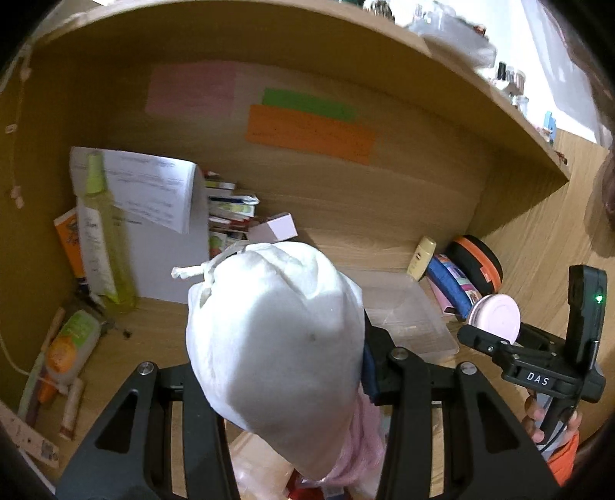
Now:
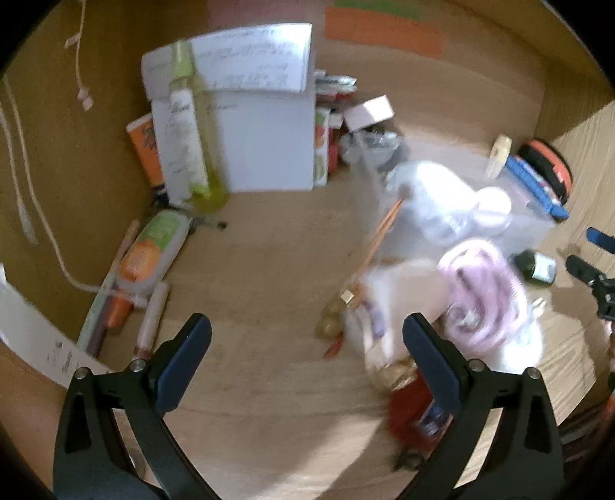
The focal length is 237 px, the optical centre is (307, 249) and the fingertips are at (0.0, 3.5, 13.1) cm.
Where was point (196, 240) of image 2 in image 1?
[107, 343]
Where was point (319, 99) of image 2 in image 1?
[214, 226]
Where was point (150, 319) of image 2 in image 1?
[70, 406]
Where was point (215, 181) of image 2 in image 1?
[124, 290]
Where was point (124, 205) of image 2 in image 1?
[52, 293]
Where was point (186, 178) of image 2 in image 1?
[100, 281]
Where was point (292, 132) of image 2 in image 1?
[187, 255]
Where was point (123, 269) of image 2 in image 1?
[50, 357]
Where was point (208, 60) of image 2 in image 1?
[115, 179]
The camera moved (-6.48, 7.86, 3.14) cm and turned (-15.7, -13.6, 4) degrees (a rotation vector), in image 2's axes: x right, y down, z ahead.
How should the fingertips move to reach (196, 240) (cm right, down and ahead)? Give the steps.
In image 1: (107, 343)
Lens distortion: too large to triangulate
Depth ~ 24.8 cm
Right of the camera ~ -12.6 cm
Down from the camera ~ -0.9 cm
Offset = (right, down, depth) - fingertips = (-12.6, -0.9, 24.8) - (0.0, 3.5, 13.1) = (-12.6, -4.4, 11.7) cm
Between the fingers? no
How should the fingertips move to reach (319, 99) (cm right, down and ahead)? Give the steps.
In image 1: (214, 226)
Lens distortion: too large to triangulate
Depth ~ 23.9 cm
Right of the camera ~ 1.5 cm
Down from the camera ~ -17.6 cm
Offset = (right, down, depth) - fingertips = (1.5, -17.6, 23.9) - (0.0, 3.5, 13.1) = (1.5, -21.1, 10.8) cm
Between the fingers? no
